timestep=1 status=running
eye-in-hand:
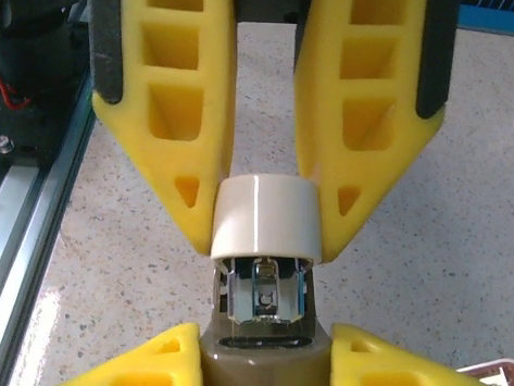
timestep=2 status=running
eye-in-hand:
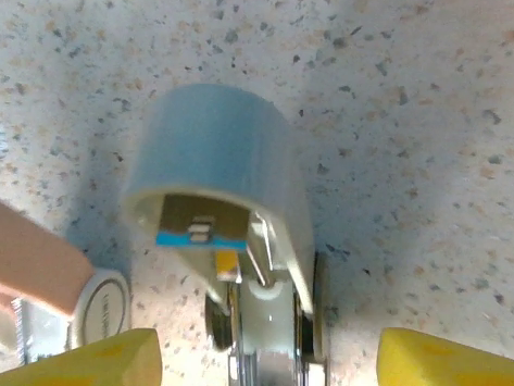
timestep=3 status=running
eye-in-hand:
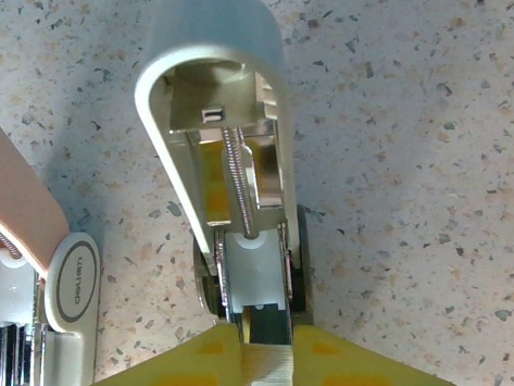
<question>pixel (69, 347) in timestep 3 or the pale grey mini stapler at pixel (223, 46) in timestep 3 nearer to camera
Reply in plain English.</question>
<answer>The pale grey mini stapler at pixel (223, 46) in timestep 3, by the look of it.</answer>
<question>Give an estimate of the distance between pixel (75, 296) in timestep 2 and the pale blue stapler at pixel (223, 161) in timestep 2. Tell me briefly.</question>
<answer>About 77 millimetres, straight-line.</answer>
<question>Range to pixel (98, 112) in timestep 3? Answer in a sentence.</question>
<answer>I'd estimate 127 millimetres.</answer>
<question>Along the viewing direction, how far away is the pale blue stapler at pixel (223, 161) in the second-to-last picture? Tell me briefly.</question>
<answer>Somewhere near 49 millimetres.</answer>
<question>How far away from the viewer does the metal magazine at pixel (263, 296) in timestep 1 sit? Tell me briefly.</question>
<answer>80 millimetres, roughly.</answer>
